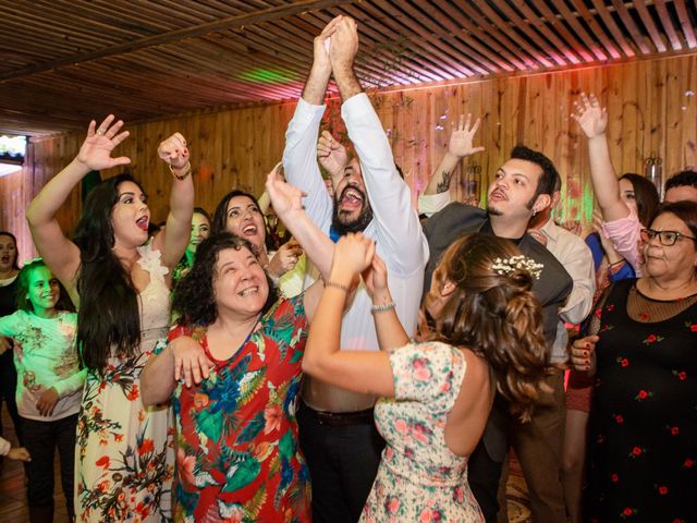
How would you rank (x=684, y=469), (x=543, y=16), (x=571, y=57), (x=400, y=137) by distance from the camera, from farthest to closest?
(x=400, y=137)
(x=571, y=57)
(x=543, y=16)
(x=684, y=469)

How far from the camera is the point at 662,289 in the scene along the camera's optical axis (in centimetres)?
235

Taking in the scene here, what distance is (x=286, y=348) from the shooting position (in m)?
1.87

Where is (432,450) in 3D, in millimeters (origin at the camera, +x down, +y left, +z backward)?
(499, -223, -1593)

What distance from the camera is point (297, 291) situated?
118 inches

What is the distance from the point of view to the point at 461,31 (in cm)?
466

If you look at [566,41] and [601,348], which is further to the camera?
[566,41]

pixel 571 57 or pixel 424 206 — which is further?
pixel 571 57

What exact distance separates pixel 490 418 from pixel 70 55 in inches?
196

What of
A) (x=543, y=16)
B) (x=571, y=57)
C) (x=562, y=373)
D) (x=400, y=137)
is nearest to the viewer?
(x=562, y=373)

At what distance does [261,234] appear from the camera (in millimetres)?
3316

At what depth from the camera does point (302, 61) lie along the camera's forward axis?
5.60m

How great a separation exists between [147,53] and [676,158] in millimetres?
4699

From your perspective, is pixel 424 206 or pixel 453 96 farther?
pixel 453 96

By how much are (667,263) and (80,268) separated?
2328 mm

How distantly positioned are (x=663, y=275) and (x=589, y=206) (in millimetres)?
3459

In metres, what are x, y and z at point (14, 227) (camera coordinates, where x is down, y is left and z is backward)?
(-0.56, 5.42, -9.80)

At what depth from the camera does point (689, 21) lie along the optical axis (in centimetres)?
451

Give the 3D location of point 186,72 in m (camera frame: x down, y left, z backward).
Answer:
(-1.87, 1.60, -5.96)

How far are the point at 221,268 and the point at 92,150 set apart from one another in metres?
0.81

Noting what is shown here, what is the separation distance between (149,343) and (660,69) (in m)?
4.91

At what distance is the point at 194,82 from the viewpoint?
6.38 meters

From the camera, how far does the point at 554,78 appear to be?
5672 mm
